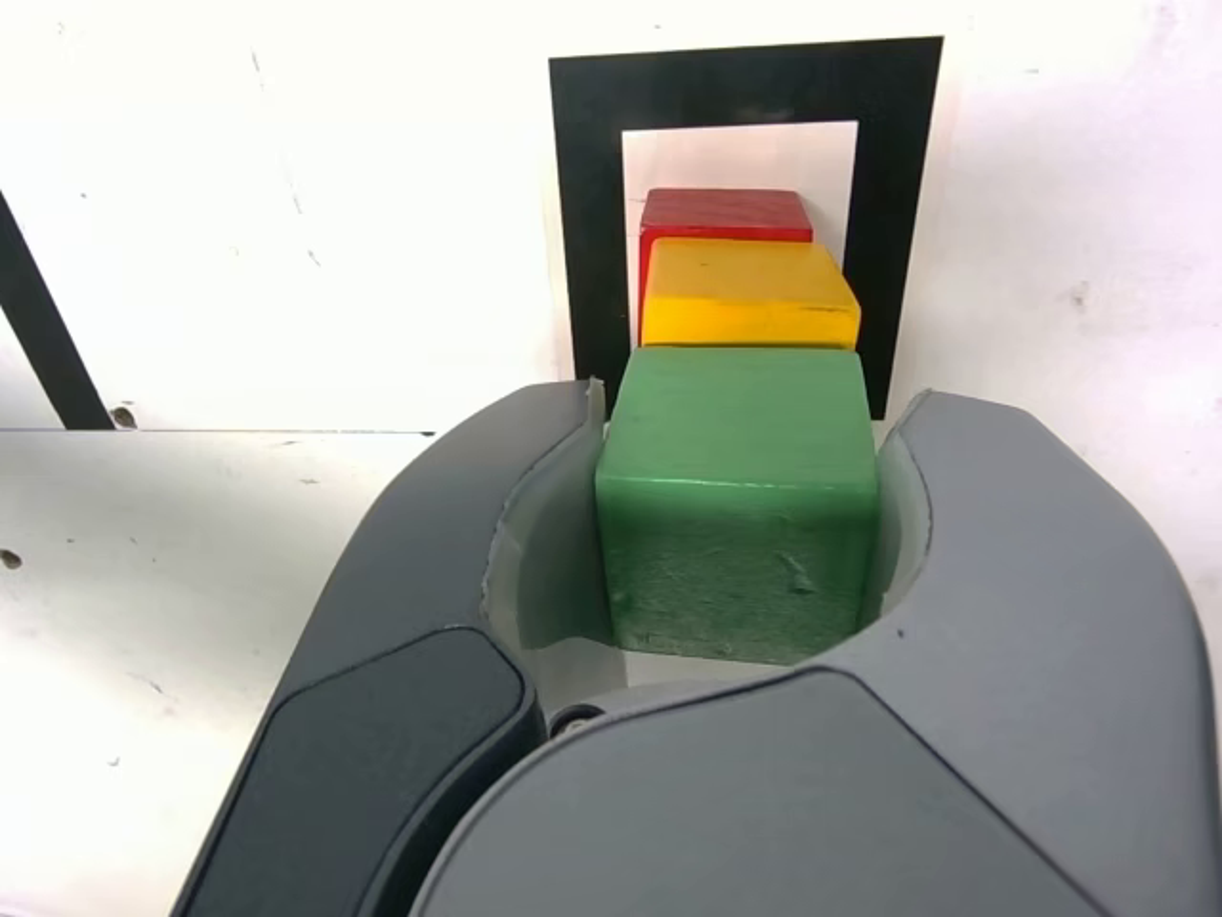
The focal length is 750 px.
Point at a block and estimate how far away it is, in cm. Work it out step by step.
Pixel: (753, 295)
Edges: (648, 291), (853, 295)
Size in the image = √((853 − 648)² + (295 − 291)²) = 205 px
Physical size ≈ 3.8 cm
Distance = focal length × physical size ÷ size in the image = 750 × 3.8 ÷ 205 = 13.9 cm
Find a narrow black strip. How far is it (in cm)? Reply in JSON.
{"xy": [27, 304], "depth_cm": 24.3}
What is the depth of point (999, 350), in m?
0.22
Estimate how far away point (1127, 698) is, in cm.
5.9
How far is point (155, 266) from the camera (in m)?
0.23
